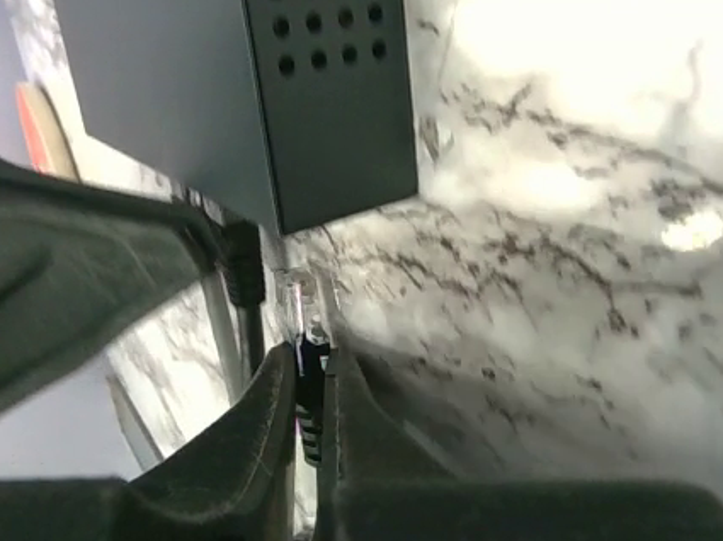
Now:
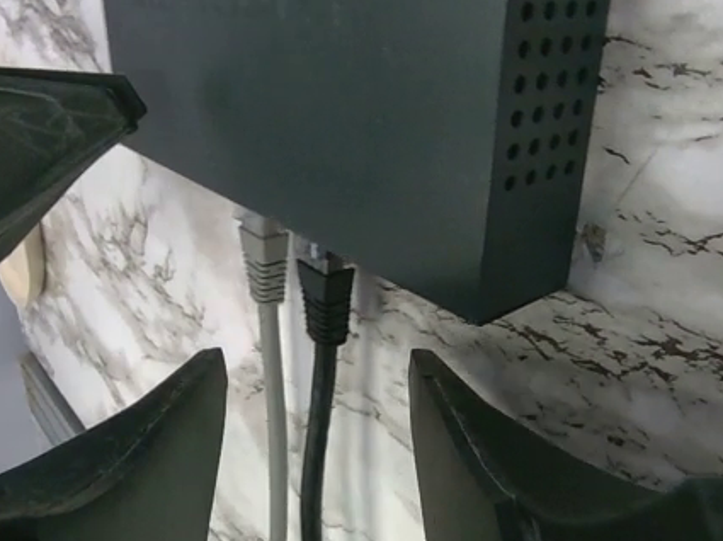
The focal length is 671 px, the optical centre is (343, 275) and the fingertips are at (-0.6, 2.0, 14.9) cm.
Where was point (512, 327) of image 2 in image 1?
[389, 257]
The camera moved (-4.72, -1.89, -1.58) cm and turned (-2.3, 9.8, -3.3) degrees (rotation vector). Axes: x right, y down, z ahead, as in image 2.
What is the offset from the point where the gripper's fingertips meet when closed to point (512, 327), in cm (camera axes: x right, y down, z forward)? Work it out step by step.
In image 1: (389, 257)
Lens distortion: small
Without the rotation = (389, 257) rotated by (2.3, -9.8, 3.3) degrees = (276, 229)
Disparity in x = 276 - 512 = -236 px
Pixels from centre = 276 - 343 = -67 px
Depth = (focal length * move right - pixels from centre * move ahead) / disparity = (671 * (-4.72) - (-67) * (-1.58)) / (-236) = (-3167.12 - 105.86) / (-236) = -3272.98 / (-236) = 13.9 cm
Right of the camera = (x - centre x) * depth / focal length = (512 - 343) * 13.9 / 671 = 3.5 cm
Down from the camera = (y - centre y) * depth / focal length = (327 - 275) * 13.9 / 671 = 1.1 cm
Offset = (right, down, depth) - fingertips = (3.5, 1.1, 13.9) - (-0.6, 2.0, 14.9) = (4.1, -0.9, -1.0) cm
If I closed now, would that point be between the fingertips? maybe
